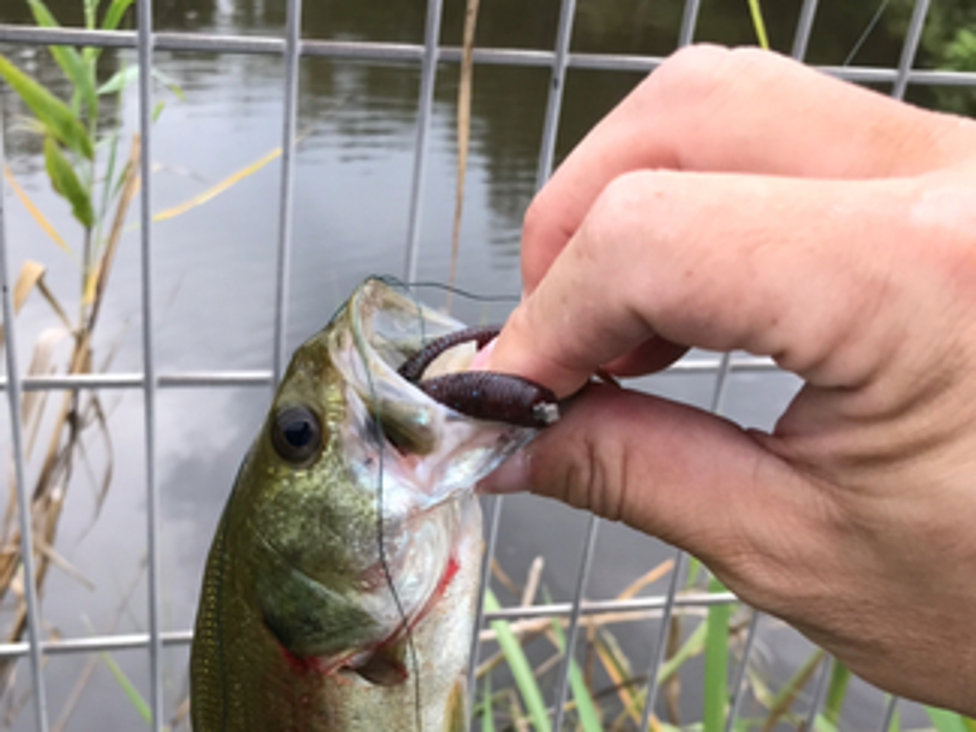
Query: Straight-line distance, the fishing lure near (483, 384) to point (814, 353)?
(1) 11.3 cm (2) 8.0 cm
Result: 2
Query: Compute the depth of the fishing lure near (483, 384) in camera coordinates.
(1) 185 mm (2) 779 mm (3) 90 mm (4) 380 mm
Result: 4
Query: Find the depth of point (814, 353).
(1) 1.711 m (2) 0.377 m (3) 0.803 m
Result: 2
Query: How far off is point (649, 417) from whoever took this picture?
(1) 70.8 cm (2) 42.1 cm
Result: 2
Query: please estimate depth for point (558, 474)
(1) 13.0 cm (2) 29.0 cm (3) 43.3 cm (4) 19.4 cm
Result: 3
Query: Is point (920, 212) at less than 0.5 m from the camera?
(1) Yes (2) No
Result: 1
